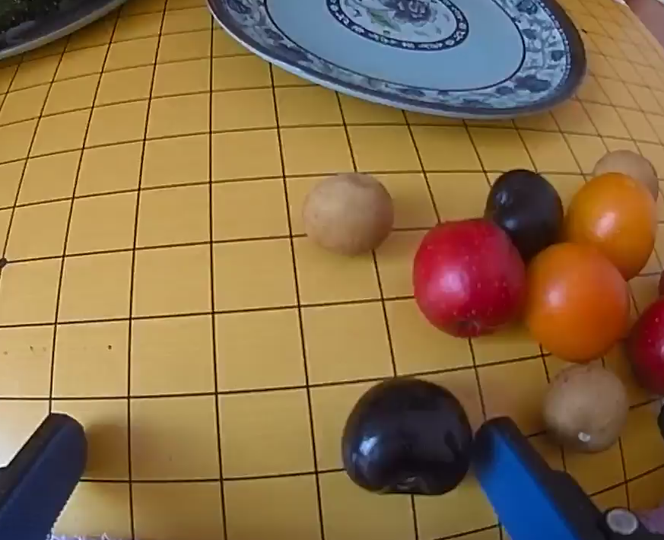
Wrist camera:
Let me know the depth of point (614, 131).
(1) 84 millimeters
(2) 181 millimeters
2
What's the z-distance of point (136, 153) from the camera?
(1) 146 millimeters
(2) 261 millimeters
1
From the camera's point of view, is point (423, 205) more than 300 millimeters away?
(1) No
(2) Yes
1
